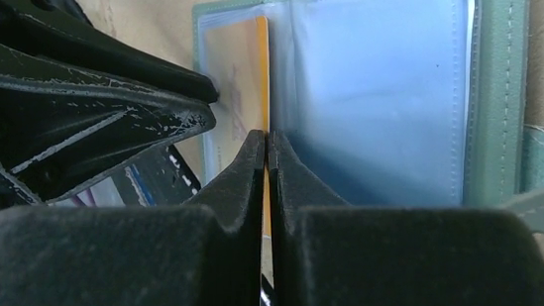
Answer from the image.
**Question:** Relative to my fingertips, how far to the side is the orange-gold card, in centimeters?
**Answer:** left by 1.3 cm

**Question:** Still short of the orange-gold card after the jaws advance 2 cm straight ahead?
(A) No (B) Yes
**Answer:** (B)

